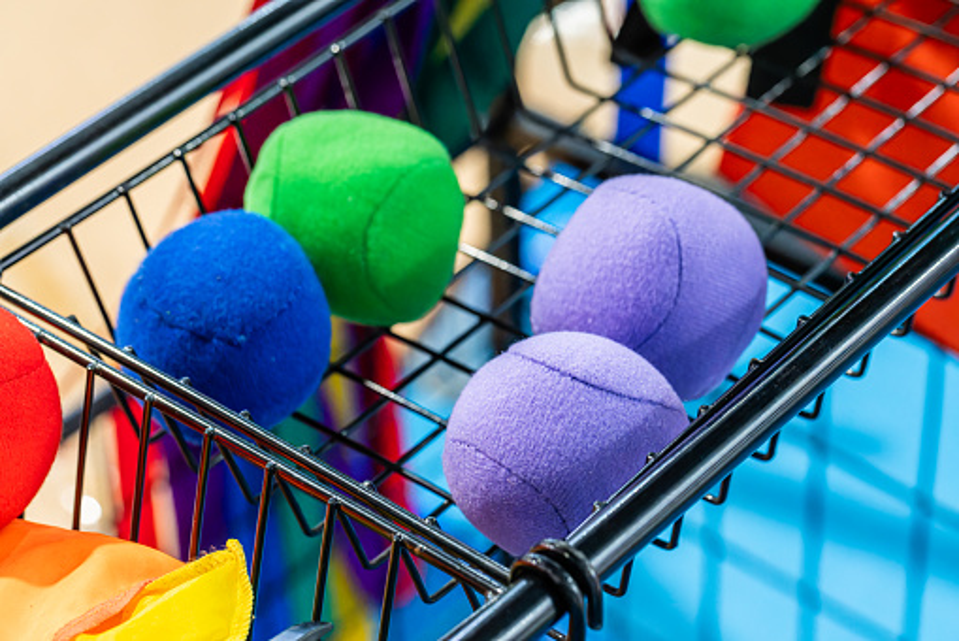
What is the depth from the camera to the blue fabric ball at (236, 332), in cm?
77.7
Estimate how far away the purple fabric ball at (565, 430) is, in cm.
74.5
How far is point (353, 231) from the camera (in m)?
0.812
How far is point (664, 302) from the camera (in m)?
0.792
